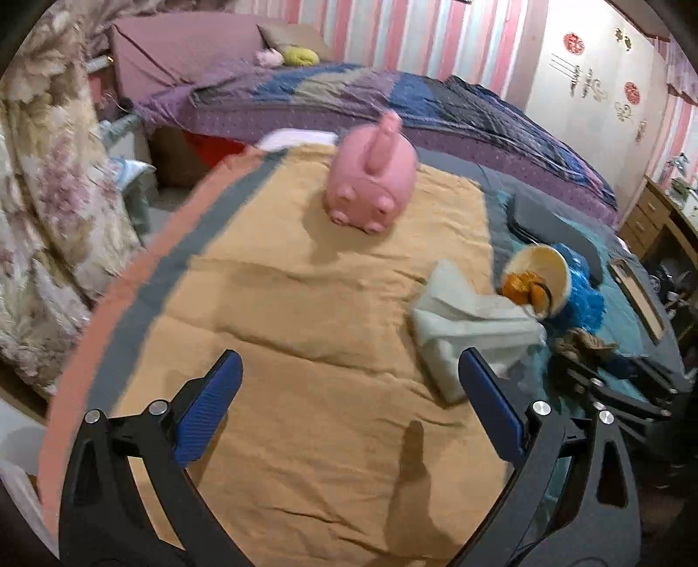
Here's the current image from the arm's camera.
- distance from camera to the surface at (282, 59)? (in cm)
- Around 122.1 cm.
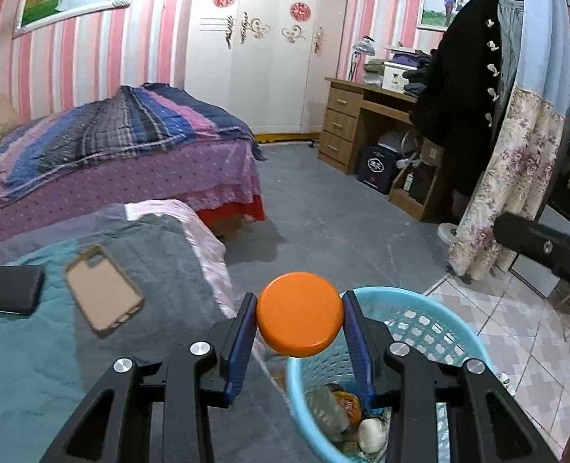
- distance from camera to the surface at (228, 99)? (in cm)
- Around 204.8 cm.
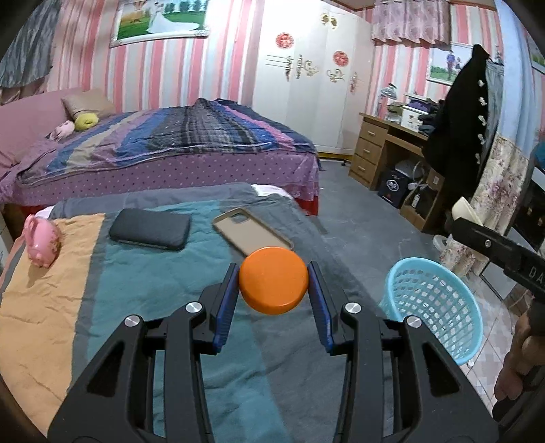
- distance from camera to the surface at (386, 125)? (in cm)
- Around 164.2 cm.
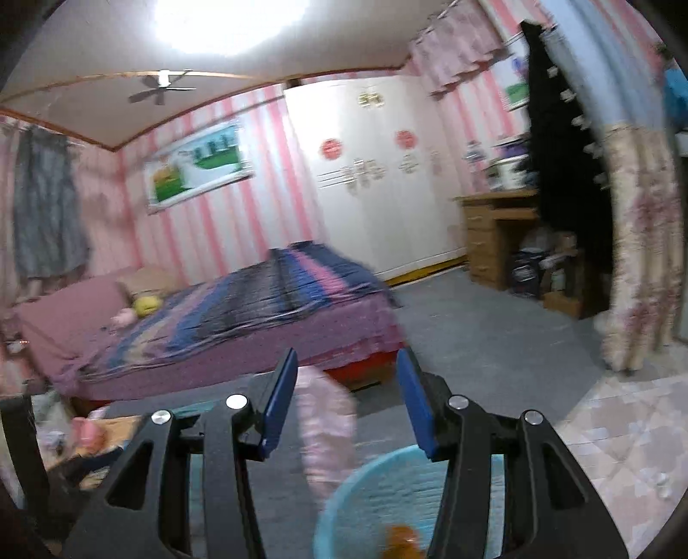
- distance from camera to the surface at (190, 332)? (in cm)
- Around 100.7 cm.
